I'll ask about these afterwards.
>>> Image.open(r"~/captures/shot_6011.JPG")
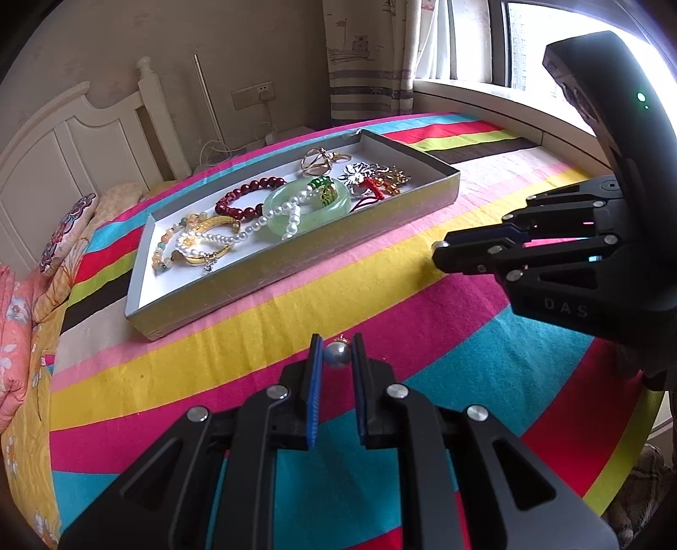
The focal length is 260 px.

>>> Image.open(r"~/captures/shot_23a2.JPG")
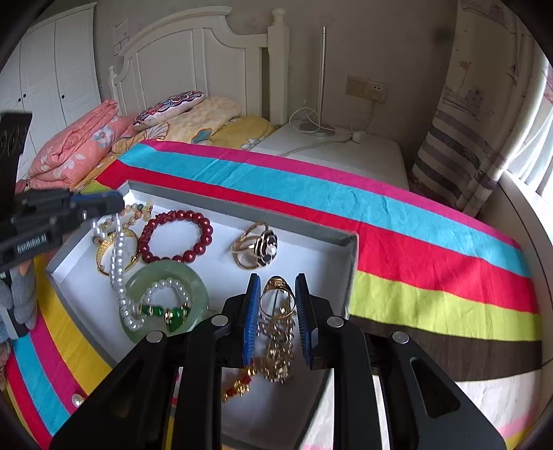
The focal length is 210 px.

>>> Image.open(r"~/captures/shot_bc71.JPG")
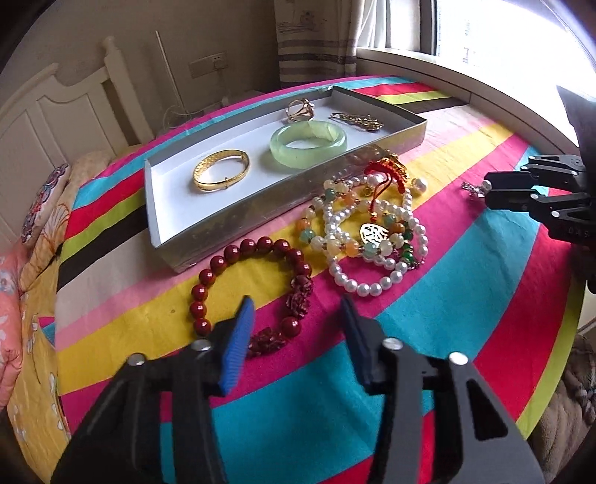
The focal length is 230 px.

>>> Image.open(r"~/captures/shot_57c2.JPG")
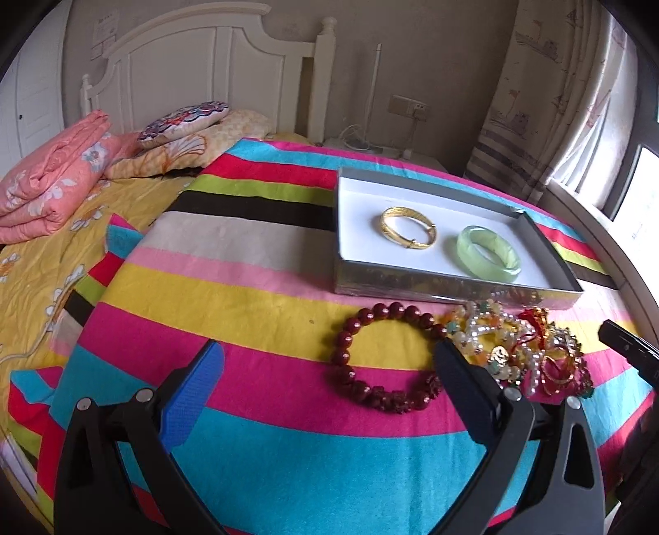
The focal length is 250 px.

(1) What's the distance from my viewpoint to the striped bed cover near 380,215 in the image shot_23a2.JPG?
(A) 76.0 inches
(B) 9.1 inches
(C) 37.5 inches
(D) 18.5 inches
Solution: B
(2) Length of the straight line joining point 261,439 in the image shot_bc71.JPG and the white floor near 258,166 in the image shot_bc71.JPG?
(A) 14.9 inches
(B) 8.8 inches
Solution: B
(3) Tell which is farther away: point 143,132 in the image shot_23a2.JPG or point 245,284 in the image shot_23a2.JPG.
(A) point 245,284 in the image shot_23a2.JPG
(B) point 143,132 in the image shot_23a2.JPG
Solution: B
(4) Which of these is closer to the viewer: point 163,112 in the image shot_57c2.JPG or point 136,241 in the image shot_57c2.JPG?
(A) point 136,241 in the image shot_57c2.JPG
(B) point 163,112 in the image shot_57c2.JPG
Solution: A
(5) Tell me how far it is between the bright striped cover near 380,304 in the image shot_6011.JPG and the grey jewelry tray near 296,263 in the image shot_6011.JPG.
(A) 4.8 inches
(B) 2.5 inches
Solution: B
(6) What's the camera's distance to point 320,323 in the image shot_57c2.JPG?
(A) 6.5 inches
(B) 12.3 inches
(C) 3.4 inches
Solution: A
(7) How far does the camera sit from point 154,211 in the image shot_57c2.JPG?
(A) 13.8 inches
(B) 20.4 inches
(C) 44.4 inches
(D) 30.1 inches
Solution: B
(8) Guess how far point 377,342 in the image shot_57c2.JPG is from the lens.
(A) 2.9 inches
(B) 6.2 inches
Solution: B
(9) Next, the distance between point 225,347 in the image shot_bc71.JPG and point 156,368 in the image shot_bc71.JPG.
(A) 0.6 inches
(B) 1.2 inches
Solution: B
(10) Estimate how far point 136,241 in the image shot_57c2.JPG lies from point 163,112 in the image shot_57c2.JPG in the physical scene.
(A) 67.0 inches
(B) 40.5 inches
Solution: B
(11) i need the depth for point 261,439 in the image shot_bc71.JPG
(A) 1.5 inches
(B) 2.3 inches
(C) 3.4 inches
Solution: C
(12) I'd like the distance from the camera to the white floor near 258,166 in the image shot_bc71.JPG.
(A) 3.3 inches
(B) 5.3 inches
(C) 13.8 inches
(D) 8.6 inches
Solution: D
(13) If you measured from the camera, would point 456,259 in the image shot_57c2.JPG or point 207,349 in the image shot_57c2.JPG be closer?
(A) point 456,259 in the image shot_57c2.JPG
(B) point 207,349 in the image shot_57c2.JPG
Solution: B
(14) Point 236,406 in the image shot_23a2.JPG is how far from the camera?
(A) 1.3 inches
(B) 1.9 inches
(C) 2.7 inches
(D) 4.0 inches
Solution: D
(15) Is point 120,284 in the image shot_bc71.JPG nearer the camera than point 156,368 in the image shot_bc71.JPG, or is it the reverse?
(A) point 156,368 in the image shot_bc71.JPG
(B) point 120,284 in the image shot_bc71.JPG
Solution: A
